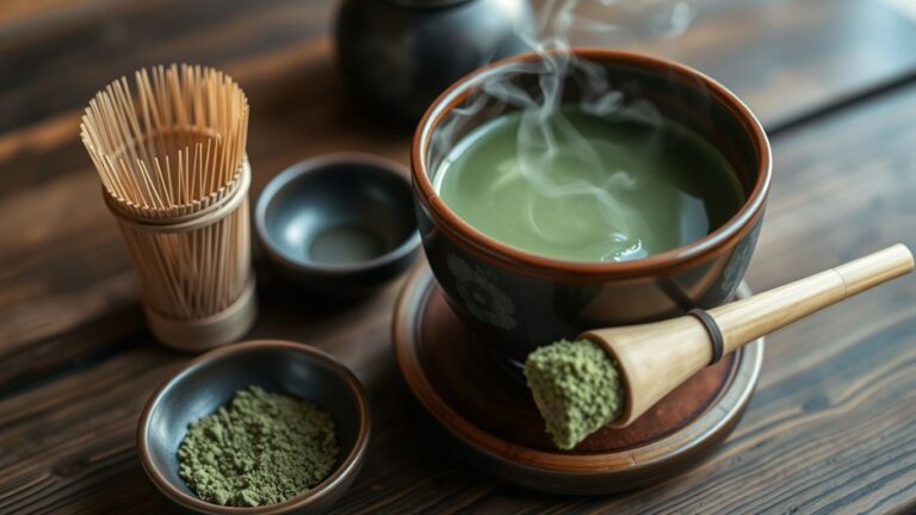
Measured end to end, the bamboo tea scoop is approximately 12.6 cm.
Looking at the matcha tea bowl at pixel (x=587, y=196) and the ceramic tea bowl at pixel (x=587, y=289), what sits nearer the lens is the ceramic tea bowl.
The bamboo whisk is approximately 5.0 cm in width.
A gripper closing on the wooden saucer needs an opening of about 11.2 cm.
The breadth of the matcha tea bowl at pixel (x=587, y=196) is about 12.3 cm.
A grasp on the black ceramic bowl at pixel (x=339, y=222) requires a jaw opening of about 6.4 cm.
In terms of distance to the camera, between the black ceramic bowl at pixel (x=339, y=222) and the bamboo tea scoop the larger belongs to the black ceramic bowl.
